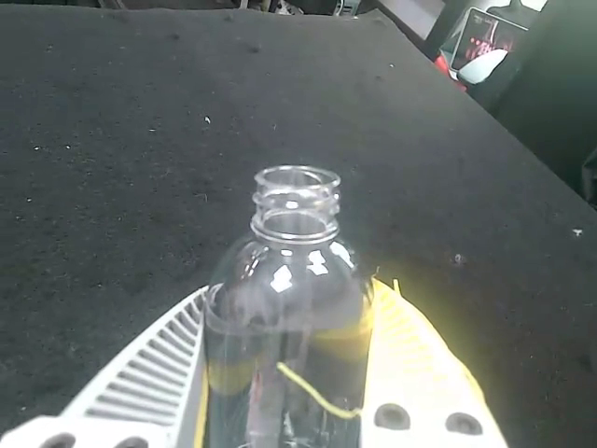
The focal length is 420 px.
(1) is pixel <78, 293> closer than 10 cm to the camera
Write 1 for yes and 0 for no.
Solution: 0
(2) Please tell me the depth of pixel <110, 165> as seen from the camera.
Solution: 32.4 cm
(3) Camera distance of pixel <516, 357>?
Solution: 25.8 cm
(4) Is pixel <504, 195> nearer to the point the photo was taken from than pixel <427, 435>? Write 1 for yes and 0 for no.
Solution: 0
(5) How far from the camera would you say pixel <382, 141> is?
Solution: 42.5 cm
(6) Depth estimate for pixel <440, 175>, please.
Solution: 39.8 cm
